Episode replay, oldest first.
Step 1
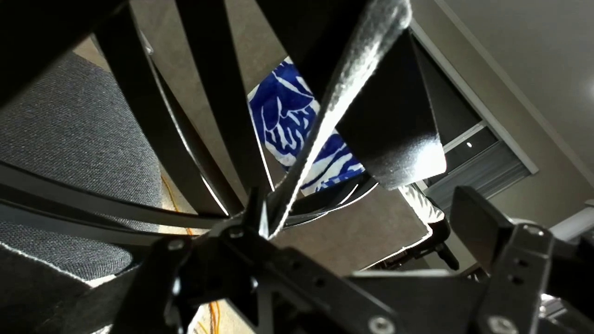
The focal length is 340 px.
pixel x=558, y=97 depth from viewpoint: 3.20 m
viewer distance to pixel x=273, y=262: 0.09 m
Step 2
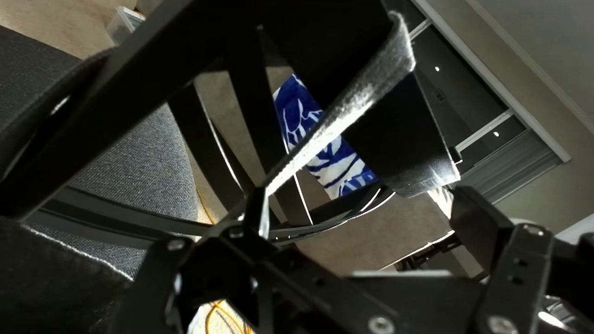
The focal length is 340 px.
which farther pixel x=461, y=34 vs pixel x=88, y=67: pixel x=461, y=34
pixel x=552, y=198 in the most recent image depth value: 3.57 m
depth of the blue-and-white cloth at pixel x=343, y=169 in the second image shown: 1.40 m
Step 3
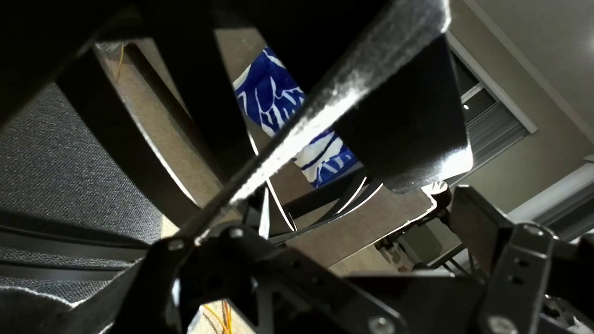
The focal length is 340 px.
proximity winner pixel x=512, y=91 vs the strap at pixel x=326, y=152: the strap at pixel x=326, y=152
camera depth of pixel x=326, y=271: 0.09 m
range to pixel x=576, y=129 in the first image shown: 3.24 m
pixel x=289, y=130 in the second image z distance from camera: 1.49 m
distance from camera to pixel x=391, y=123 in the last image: 0.15 m
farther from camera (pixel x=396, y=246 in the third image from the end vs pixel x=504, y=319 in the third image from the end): pixel x=396, y=246 in the third image from the end
